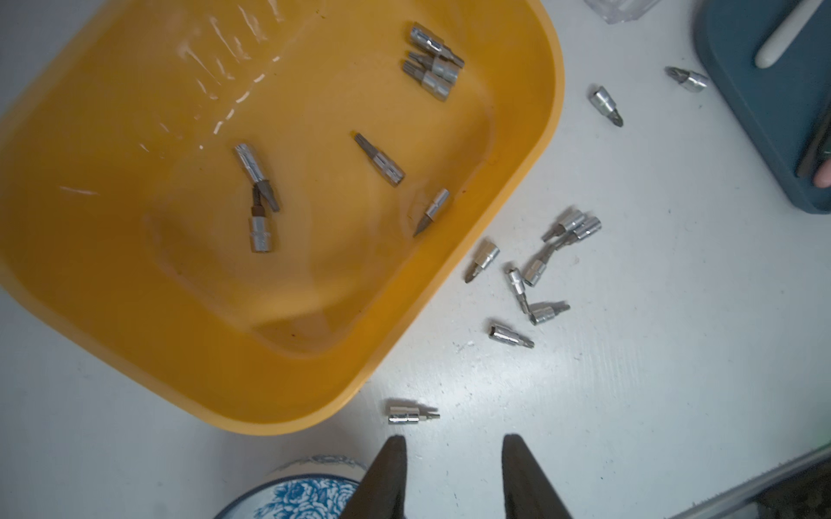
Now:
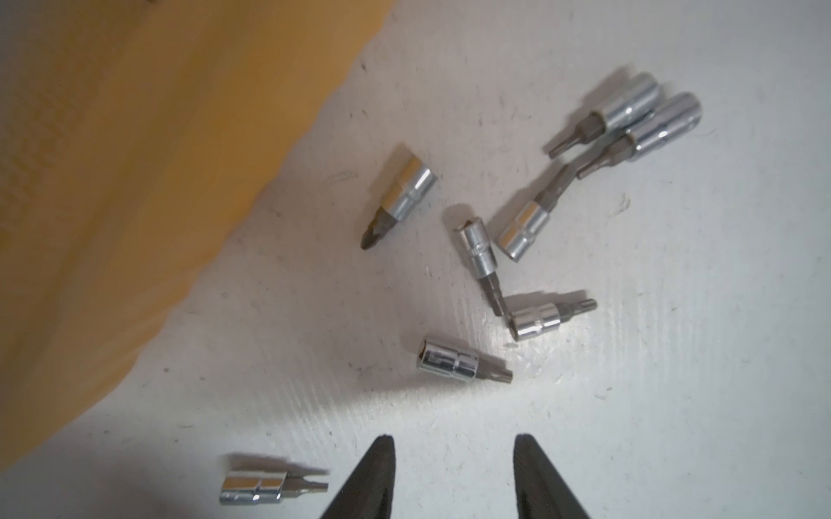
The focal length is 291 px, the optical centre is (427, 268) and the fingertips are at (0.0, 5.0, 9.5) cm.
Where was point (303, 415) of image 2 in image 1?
[427, 373]
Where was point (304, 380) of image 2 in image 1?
[430, 352]
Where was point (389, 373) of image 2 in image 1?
[472, 347]
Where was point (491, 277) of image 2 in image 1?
[522, 295]
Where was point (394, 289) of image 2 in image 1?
[477, 303]
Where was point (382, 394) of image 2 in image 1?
[468, 359]
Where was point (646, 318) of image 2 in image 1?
[593, 314]
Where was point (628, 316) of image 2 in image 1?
[584, 314]
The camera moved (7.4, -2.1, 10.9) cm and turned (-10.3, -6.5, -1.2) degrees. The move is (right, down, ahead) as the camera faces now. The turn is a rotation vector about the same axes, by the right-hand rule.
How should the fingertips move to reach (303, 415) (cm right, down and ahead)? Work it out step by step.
Same point in image 1: (427, 373)
Lens distortion: small
Corrected for the turn = (427, 373) rotated by (10.3, 6.5, 1.2) degrees = (458, 318)
Disparity in x = 458 - 303 = 155 px
Pixels from centre = 458 - 427 = 31 px
Depth = (focal length × move right - pixels from centre × move ahead) / disparity = (291 × 7.4 - 31 × 10.9) / 155 = (2153.4 - 337.9) / 155 = 1815.5 / 155 = 11.7 cm
Right of the camera ≈ -5.0 cm
Down from the camera ≈ 5.6 cm
From the fingertips = (right, down, depth) - fingertips = (-5.0, 5.6, 11.7) - (0.0, 5.0, 9.5) = (-5.0, 0.6, 2.2) cm
Between the fingers? no
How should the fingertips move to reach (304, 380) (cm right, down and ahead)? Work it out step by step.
Same point in image 1: (430, 352)
Lens distortion: small
Corrected for the turn = (430, 352) rotated by (10.3, 6.5, 1.2) degrees = (461, 298)
Disparity in x = 461 - 304 = 157 px
Pixels from centre = 461 - 427 = 34 px
Depth = (focal length × move right - pixels from centre × move ahead) / disparity = (291 × 7.4 - 34 × 10.9) / 157 = (2153.4 - 370.6) / 157 = 1782.8 / 157 = 11.4 cm
Right of the camera ≈ -4.8 cm
Down from the camera ≈ 4.1 cm
From the fingertips = (right, down, depth) - fingertips = (-4.8, 4.1, 11.4) - (0.0, 5.0, 9.5) = (-4.8, -0.9, 1.9) cm
Between the fingers? no
